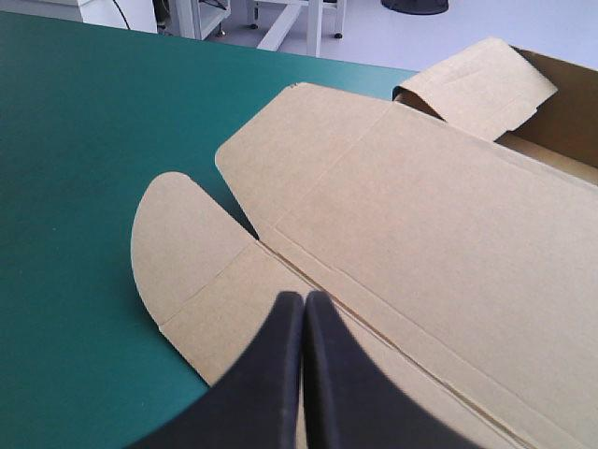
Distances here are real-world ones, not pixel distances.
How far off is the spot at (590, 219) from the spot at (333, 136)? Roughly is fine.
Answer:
approx 8 inches
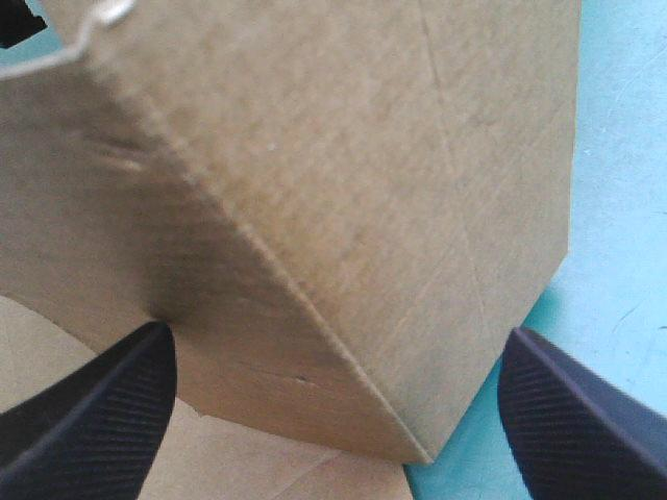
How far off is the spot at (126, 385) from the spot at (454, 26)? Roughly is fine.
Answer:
approx 4 inches
